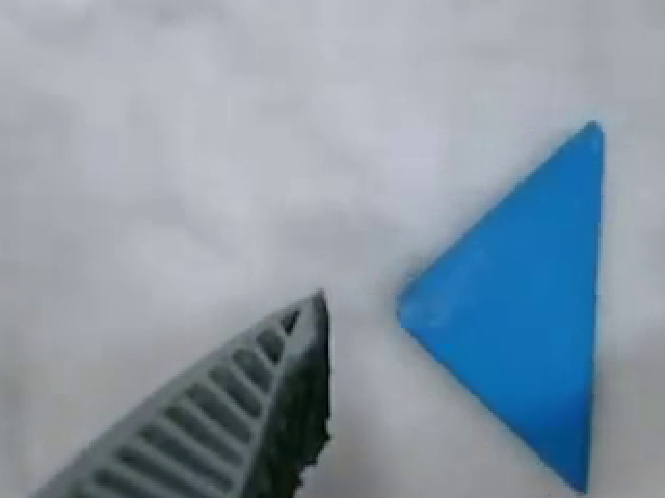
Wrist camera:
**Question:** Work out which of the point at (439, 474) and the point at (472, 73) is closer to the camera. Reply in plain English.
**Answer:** The point at (472, 73), I think.

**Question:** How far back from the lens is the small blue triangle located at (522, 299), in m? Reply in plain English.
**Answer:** Roughly 0.118 m from the viewpoint.

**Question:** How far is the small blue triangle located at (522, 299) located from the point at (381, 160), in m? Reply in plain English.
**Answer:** Estimated: 0.025 m.

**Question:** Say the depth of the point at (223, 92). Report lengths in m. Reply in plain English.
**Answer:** The depth is 0.113 m.

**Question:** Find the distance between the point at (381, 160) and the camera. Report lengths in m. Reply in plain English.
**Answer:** I'd say 0.114 m.

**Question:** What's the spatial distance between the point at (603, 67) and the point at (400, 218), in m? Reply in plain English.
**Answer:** About 0.030 m, straight-line.

